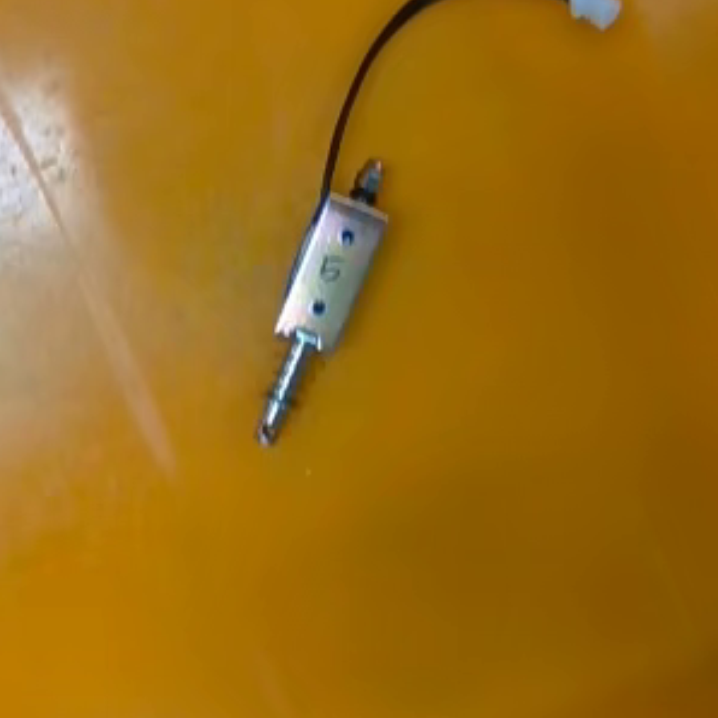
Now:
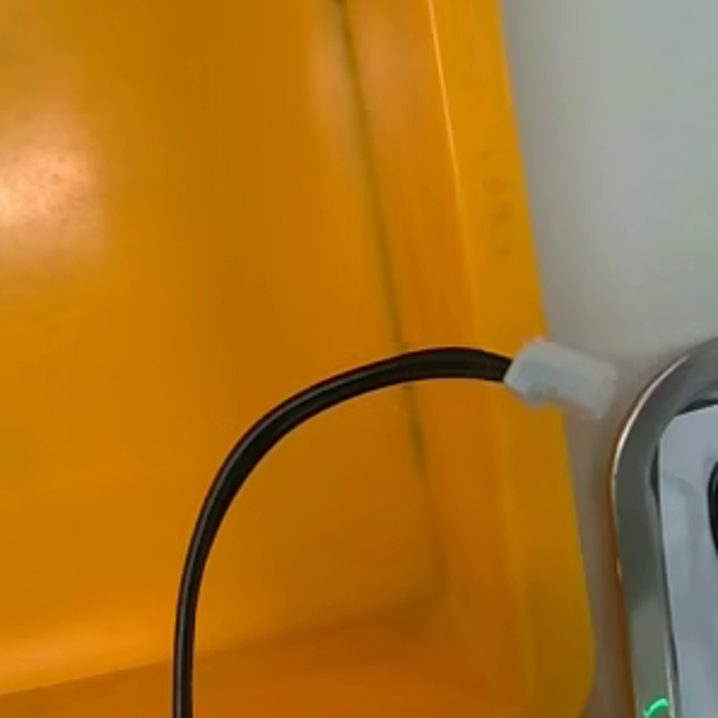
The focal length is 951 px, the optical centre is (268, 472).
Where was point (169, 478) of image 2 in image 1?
[629, 683]
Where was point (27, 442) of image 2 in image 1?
[462, 675]
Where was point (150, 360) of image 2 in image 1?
[594, 557]
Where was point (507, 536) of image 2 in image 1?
out of view
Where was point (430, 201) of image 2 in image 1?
out of view
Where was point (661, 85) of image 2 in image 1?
out of view
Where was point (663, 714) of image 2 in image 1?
out of view
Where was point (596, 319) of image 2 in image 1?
out of view
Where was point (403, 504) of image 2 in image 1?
out of view
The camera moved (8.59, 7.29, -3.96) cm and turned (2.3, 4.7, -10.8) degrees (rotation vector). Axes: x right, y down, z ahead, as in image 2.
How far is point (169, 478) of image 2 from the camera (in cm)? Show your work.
Match in image 1: (629, 683)
Lens distortion: small
With the camera's turn undone = (629, 683) rotated by (-2.3, -4.7, 10.8) degrees = (498, 773)
Parallax in x = 498 - 169 = 329 px
Pixels from centre = 498 - 268 = 230 px
Depth = (focal length * move right - pixels from centre * move ahead) / parallax = (951 * 8.59 - 230 * (-3.96)) / 329 = (8169.09 - (-910.8)) / 329 = 9079.89 / 329 = 27.6 cm
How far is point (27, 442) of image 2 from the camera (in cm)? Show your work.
Match in image 1: (462, 675)
Lens distortion: small
With the camera's turn undone = (462, 675) rotated by (-2.3, -4.7, 10.8) degrees = (339, 738)
Parallax in x = 339 - 27 = 312 px
Pixels from centre = 339 - 268 = 71 px
Depth = (focal length * move right - pixels from centre * move ahead) / parallax = (951 * 8.59 - 71 * (-3.96)) / 312 = (8169.09 - (-281.16)) / 312 = 8450.25 / 312 = 27.1 cm
